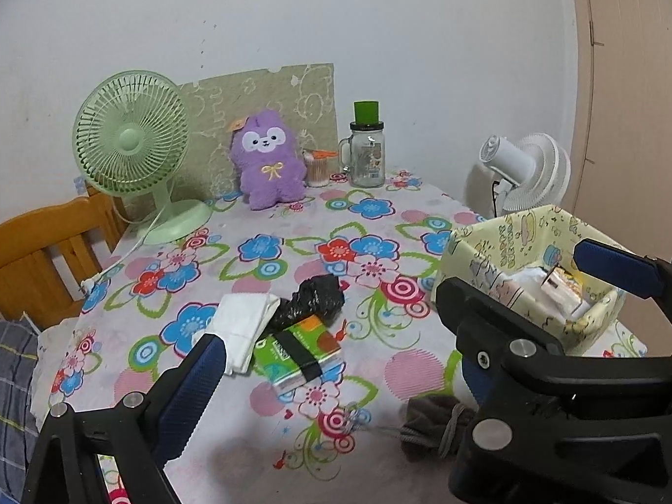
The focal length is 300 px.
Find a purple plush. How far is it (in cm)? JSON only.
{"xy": [268, 160], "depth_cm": 56.7}
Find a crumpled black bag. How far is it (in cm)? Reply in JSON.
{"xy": [314, 303], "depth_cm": 29.9}
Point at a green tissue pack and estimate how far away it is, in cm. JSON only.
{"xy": [297, 352], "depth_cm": 26.1}
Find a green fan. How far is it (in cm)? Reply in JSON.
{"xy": [135, 145], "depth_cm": 36.7}
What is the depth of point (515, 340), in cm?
6.2
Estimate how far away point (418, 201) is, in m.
0.574
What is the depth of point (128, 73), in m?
0.316
